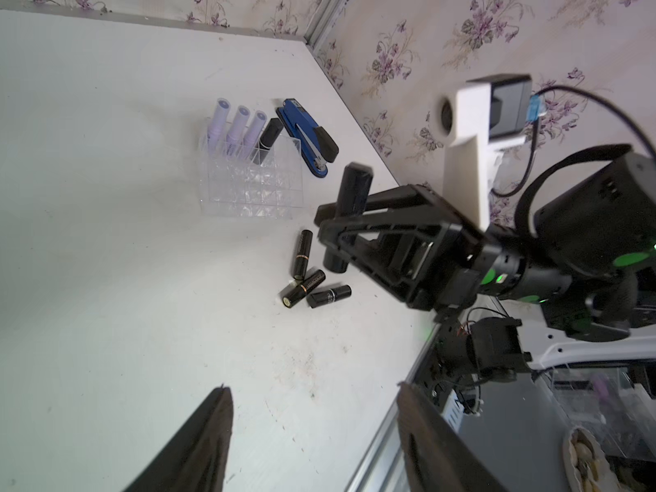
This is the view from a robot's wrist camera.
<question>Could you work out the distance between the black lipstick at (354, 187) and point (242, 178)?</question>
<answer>0.294m</answer>
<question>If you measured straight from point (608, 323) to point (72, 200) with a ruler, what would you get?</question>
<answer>0.513m</answer>
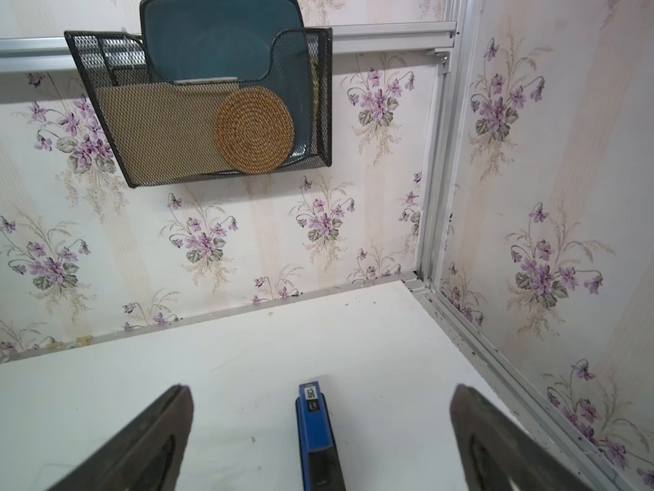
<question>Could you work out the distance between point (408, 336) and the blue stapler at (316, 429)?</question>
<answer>0.212m</answer>
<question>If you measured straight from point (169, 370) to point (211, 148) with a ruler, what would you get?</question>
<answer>0.301m</answer>
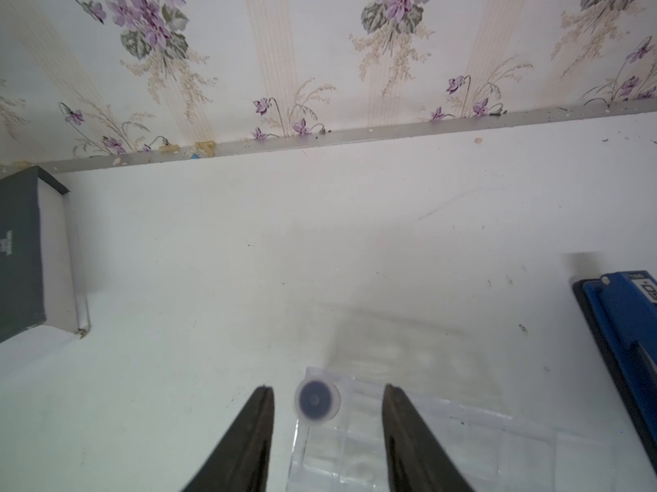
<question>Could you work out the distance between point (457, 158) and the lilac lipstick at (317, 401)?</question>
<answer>0.290m</answer>
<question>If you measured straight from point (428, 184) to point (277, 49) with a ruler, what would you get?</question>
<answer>0.205m</answer>
